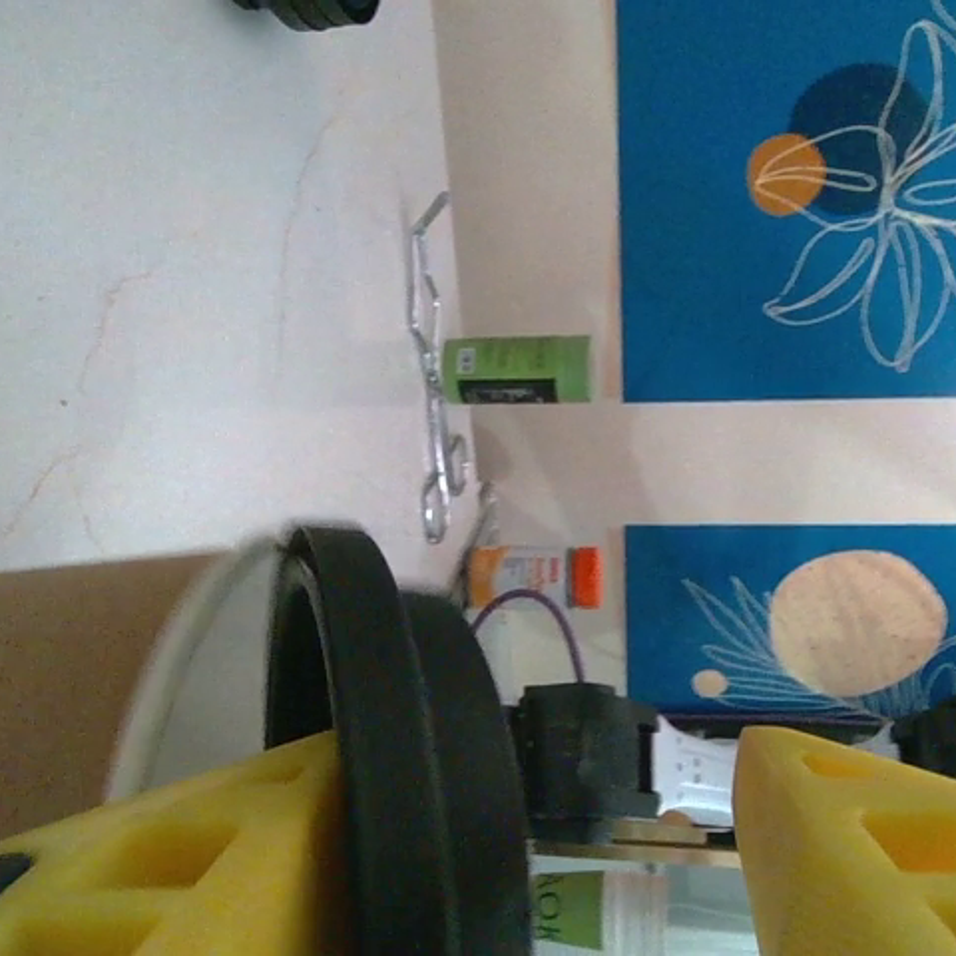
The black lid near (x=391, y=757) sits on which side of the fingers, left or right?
left
